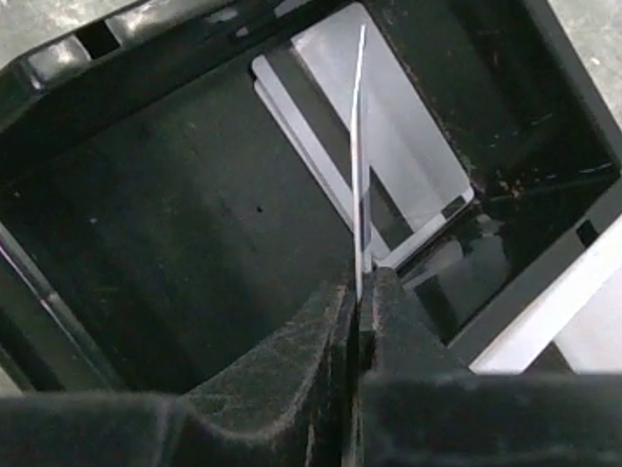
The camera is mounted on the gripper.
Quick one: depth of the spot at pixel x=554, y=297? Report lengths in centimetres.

19.2

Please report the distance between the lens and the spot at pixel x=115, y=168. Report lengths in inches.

8.8

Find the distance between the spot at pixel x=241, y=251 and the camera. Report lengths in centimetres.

23.7

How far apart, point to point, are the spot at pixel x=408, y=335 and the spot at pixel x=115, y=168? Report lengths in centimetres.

14.9

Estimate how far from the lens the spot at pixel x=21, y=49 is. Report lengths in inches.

8.6

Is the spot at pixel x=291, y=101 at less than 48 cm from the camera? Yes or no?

Yes

